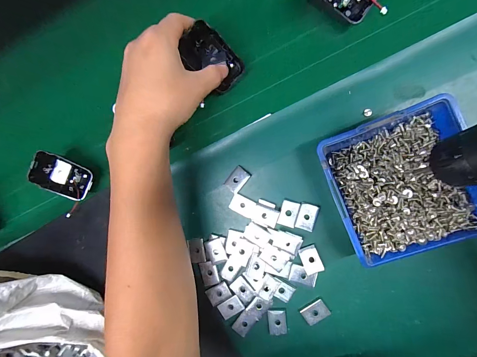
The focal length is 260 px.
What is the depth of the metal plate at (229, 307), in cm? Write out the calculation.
Edge pixels: (220, 314), (241, 301)
Real size ≈ 2.8 cm
Apparent size = √((241 − 220)² + (314 − 301)²) = 25 px
Depth = focal length × real size / apparent size = 260 × 2.8 / 25 = 29.1 cm
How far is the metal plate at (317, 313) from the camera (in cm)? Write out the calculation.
Edge pixels: (304, 319), (326, 305)
Real size ≈ 2.9 cm
Apparent size = √((326 − 304)² + (319 − 305)²) = 26 px
Depth = focal length × real size / apparent size = 260 × 2.9 / 26 = 29.0 cm
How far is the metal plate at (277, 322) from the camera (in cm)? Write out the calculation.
Edge pixels: (277, 309), (277, 335)
Real size ≈ 2.9 cm
Apparent size = 335 − 309 = 26 px
Depth = focal length × real size / apparent size = 260 × 2.9 / 26 = 29.0 cm
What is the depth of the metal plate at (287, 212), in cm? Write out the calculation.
Edge pixels: (292, 201), (285, 226)
Real size ≈ 2.8 cm
Apparent size = √((292 − 285)² + (226 − 201)²) = 26 px
Depth = focal length × real size / apparent size = 260 × 2.8 / 26 = 28.0 cm
